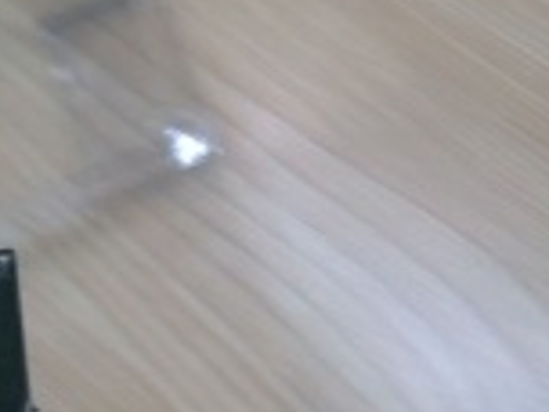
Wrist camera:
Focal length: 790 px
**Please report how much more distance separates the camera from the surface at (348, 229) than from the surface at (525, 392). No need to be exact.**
Looks like 3 centimetres.

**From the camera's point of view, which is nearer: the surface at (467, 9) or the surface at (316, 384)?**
Should be the surface at (316, 384).

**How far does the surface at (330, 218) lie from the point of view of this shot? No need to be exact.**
22 centimetres, roughly.

